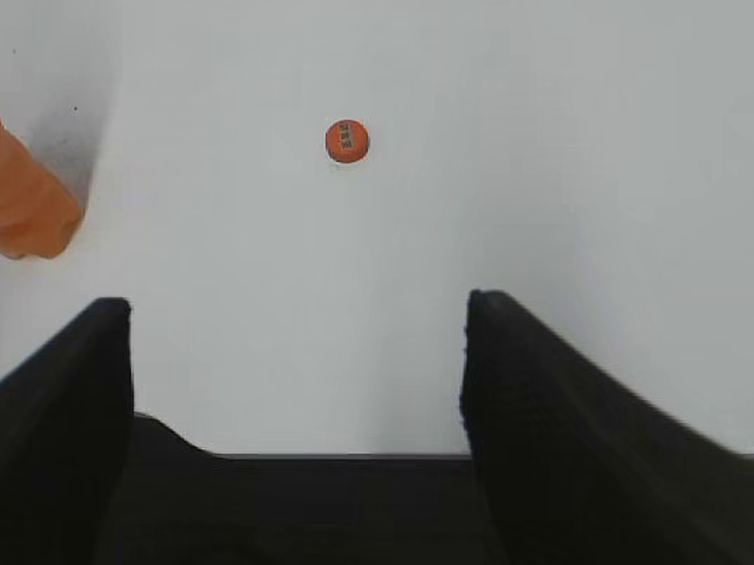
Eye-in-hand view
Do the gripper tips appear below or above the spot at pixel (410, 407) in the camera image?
Above.
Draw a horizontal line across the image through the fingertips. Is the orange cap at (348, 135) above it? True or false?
True.
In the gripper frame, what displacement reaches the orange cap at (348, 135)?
0.038 m right, 0.077 m down, 0.335 m forward.
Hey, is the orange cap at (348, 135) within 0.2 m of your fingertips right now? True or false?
False.
